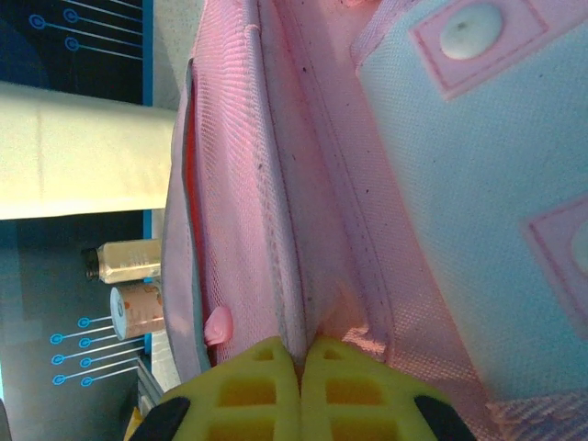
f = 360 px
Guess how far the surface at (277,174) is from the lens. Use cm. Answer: 9.4 centimeters.
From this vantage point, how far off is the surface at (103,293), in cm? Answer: 60.1 centimeters.
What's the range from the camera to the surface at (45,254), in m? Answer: 0.538 meters.
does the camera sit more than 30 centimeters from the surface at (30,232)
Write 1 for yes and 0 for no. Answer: 1
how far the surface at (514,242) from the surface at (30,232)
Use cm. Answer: 62.0 centimeters.
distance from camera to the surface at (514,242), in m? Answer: 0.085 meters.
